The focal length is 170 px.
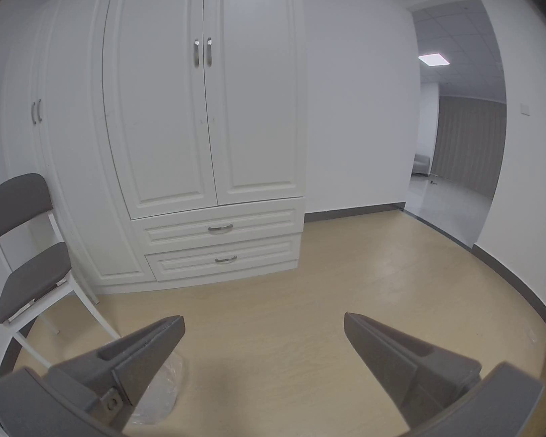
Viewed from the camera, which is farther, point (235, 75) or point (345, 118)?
point (345, 118)

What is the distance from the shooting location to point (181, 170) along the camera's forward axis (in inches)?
24.33

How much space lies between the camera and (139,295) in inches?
29.97

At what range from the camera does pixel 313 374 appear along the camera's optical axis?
0.475 metres

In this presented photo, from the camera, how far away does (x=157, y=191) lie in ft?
2.022

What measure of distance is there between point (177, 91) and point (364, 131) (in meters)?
1.439

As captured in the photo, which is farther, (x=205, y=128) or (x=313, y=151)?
(x=313, y=151)

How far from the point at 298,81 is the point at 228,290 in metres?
1.017

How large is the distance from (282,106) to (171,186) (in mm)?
542

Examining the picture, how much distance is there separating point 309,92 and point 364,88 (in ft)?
1.758

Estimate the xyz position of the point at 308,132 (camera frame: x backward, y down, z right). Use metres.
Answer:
(-1.230, -0.643, 0.272)

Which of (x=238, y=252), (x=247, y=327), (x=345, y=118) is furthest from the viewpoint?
(x=345, y=118)

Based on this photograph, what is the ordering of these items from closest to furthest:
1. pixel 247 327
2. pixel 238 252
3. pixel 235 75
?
pixel 235 75, pixel 247 327, pixel 238 252

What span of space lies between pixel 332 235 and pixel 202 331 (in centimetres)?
113.4

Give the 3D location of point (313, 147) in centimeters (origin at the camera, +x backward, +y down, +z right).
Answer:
(-129.5, -55.0, 31.7)

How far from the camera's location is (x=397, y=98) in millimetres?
1281

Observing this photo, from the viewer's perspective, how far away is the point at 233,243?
2.651 ft

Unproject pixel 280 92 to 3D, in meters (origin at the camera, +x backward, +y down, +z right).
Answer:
(-0.599, -0.489, 0.036)

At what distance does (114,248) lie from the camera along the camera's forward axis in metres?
0.638

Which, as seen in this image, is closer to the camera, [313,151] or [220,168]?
[220,168]

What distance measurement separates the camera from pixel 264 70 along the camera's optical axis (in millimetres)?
546

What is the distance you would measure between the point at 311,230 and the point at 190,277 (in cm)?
101.1

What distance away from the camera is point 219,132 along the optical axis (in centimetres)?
60.5
